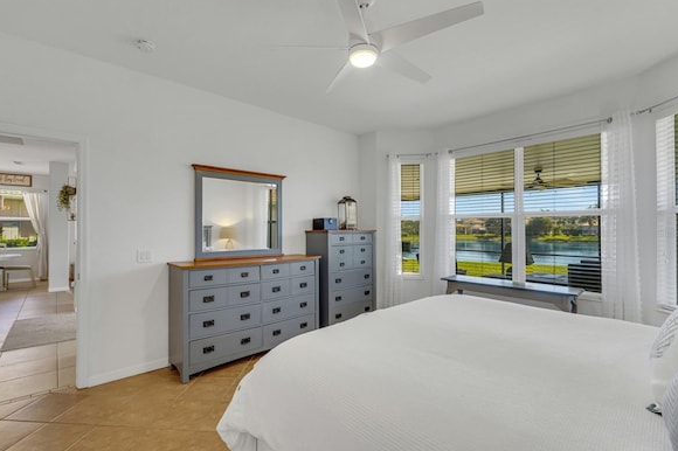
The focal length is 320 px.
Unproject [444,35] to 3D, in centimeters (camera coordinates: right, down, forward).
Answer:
(75, -135, 233)

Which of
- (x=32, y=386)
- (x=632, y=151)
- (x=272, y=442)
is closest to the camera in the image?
(x=272, y=442)

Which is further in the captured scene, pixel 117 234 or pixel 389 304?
pixel 389 304

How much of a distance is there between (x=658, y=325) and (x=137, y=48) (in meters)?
4.90

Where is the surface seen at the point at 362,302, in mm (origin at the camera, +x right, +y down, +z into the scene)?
(306, 1021, 4201)

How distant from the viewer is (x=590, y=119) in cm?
327

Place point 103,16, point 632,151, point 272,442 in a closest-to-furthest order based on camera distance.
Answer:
point 272,442
point 103,16
point 632,151

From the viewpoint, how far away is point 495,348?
1490mm

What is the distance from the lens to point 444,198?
166 inches

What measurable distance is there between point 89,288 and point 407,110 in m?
3.62

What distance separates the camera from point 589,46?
251 centimetres

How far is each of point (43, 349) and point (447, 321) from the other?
3980mm

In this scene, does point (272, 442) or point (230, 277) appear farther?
point (230, 277)

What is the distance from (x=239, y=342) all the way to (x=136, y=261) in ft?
3.85

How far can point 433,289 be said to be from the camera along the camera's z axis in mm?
4218

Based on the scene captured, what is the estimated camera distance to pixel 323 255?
3.83 meters

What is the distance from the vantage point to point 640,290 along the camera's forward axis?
9.60ft

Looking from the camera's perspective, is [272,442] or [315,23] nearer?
[272,442]

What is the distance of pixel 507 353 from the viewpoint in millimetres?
1440

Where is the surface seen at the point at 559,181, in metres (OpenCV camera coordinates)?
(2.38, -0.47, 3.56)

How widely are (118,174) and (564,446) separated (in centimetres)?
322

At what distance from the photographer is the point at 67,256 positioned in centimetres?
615

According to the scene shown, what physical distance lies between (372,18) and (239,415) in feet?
7.91
